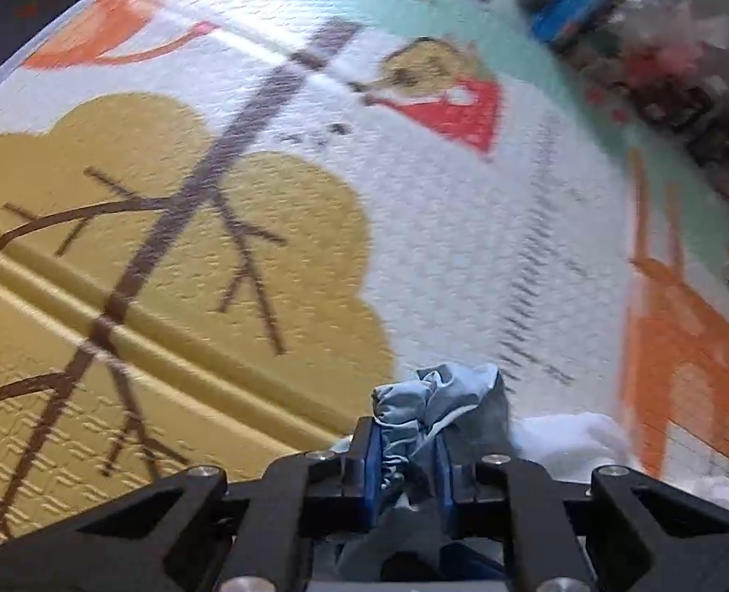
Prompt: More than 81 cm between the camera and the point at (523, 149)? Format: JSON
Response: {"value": false}

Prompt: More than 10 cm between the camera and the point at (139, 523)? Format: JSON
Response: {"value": false}

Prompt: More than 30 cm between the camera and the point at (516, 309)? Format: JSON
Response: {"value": true}

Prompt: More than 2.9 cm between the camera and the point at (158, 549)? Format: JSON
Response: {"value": true}

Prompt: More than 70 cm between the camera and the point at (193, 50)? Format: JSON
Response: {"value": false}

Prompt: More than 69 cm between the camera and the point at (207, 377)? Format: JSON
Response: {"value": false}

